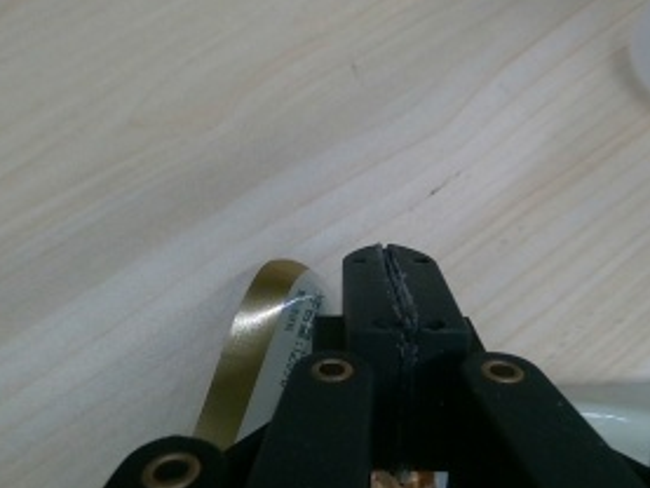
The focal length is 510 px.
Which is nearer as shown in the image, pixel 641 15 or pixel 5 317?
pixel 5 317

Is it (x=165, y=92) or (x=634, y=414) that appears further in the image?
(x=165, y=92)

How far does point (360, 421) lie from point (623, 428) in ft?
0.34

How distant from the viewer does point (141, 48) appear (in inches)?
7.09

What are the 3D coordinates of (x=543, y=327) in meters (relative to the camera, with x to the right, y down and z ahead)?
(0.063, 0.024, 0.145)

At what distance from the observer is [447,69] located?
0.580 feet

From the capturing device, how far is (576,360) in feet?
0.46

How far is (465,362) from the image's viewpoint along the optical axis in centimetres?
7.6

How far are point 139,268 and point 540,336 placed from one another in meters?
0.12

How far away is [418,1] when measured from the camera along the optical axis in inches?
7.38

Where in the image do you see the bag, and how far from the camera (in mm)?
(247, 350), 127 mm

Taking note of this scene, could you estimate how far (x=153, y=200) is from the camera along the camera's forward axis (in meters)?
0.16

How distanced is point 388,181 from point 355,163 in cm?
1.2

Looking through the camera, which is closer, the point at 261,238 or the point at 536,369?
the point at 536,369

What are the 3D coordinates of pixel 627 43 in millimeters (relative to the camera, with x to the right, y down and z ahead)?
(110, -73, 182)

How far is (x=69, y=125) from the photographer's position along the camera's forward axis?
168 mm

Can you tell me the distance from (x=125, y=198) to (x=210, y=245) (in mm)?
31

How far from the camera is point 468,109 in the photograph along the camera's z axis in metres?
0.17
